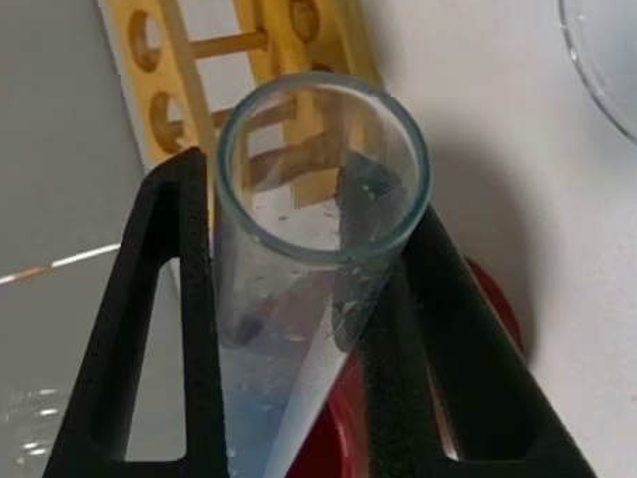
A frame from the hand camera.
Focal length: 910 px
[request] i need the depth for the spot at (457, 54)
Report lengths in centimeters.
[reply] The spot at (457, 54) sits about 32.3 centimeters away.
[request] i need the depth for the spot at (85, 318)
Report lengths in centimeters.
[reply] The spot at (85, 318) sits about 50.6 centimeters away.
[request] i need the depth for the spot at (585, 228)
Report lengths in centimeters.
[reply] The spot at (585, 228) sits about 30.5 centimeters away.
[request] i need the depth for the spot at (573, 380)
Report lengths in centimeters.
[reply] The spot at (573, 380) sits about 32.6 centimeters away.
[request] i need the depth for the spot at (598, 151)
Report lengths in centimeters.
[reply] The spot at (598, 151) sits about 29.3 centimeters away.
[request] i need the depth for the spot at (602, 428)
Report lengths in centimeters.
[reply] The spot at (602, 428) sits about 32.2 centimeters away.
